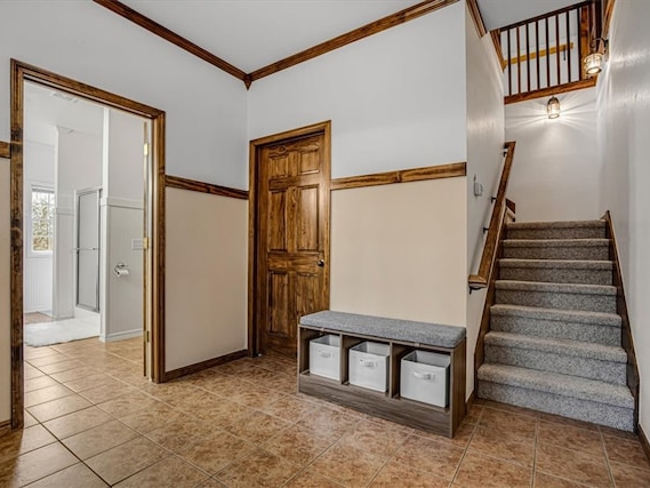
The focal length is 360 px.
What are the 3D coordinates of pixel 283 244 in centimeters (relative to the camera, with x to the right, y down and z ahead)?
(-42, 0, 362)

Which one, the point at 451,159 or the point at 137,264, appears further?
the point at 137,264

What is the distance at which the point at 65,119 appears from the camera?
15.8ft

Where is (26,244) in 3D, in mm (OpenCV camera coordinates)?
(-5079, 0, 5925)

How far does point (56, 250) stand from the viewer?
530 cm

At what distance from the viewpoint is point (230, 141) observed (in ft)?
11.8

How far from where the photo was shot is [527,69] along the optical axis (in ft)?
17.1

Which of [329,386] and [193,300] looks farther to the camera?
[193,300]

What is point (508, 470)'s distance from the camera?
184 cm

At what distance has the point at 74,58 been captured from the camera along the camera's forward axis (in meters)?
2.42

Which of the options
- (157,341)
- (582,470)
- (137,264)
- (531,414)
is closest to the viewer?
(582,470)

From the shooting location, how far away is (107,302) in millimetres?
4121

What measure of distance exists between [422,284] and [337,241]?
0.82 meters

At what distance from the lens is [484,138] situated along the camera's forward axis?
3.18m

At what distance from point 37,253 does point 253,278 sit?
15.9ft

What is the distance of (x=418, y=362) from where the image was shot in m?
2.49

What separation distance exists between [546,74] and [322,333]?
16.3 feet

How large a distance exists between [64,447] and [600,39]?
5569mm

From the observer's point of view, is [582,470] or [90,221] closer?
[582,470]

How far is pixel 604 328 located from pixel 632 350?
1.27 feet

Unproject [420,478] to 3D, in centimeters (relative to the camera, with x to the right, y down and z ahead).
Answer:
(47, 114, 176)

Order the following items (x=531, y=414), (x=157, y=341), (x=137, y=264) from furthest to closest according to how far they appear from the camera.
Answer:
(x=137, y=264), (x=157, y=341), (x=531, y=414)

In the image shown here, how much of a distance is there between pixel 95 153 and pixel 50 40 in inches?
148
